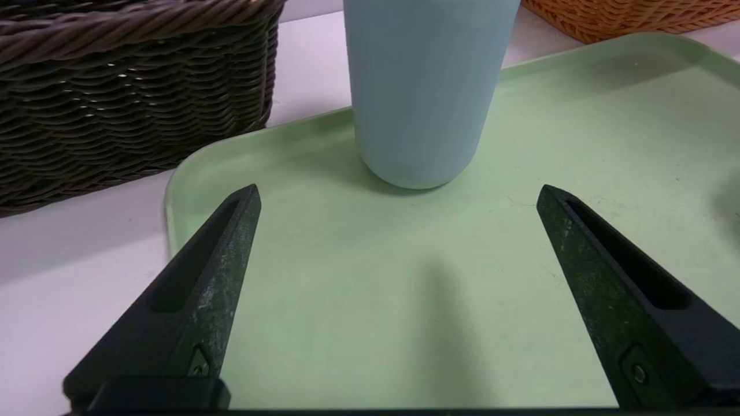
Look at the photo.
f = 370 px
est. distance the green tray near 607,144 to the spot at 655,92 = 7.5 cm
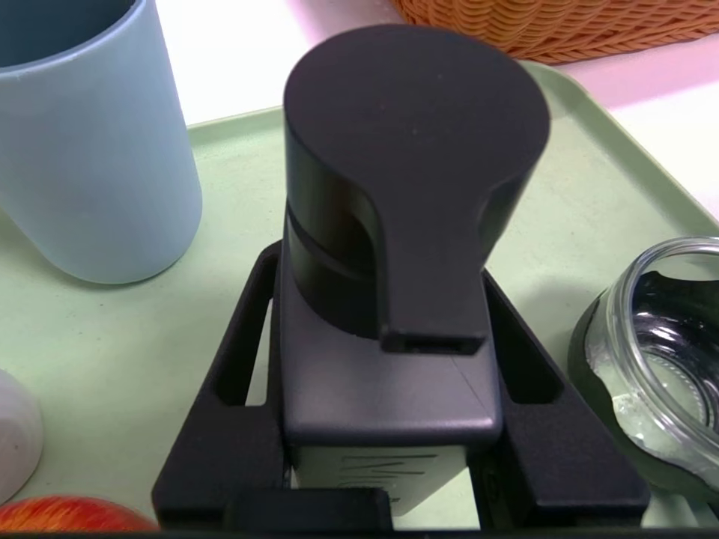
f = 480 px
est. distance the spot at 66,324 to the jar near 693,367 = 24.2 cm
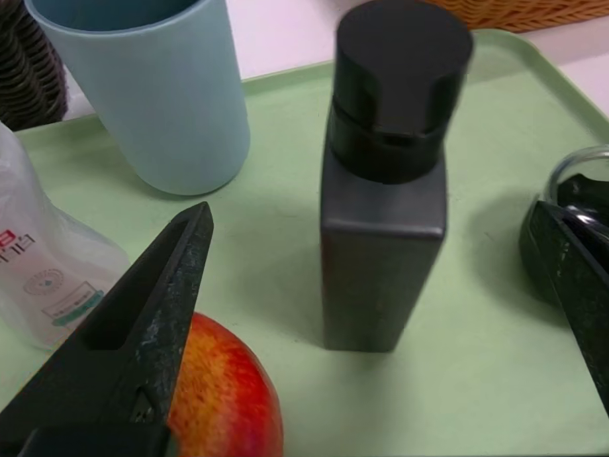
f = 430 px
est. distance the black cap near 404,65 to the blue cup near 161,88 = 11.1 cm
